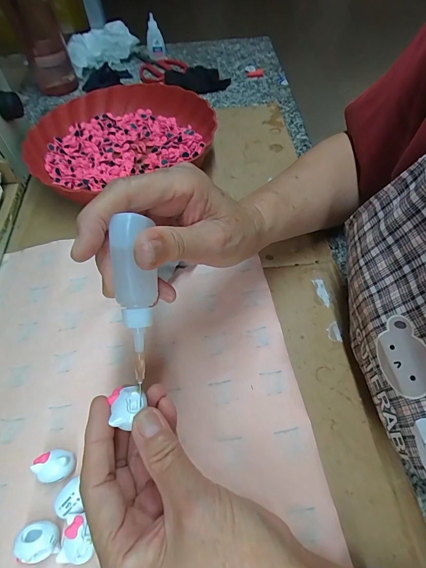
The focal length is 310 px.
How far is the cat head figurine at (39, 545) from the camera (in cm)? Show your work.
Edges: (14, 543), (59, 543)
Actual size ~ 2.9 cm
Size in the image = 59 - 14 = 45 px
Depth = focal length * actual size / size in the image = 310 * 2.9 / 45 = 20.0 cm
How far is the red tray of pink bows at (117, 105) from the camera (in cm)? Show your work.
Edges: (28, 170), (213, 109)
Actual size ~ 27.1 cm
Size in the image = sqrt((213 - 28)**2 + (170 - 109)**2) = 195 px
Depth = focal length * actual size / size in the image = 310 * 27.1 / 195 = 43.1 cm
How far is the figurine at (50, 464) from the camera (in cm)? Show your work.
Edges: (30, 466), (75, 466)
Actual size ~ 3.3 cm
Size in the image = 75 - 30 = 45 px
Depth = focal length * actual size / size in the image = 310 * 3.3 / 45 = 22.7 cm
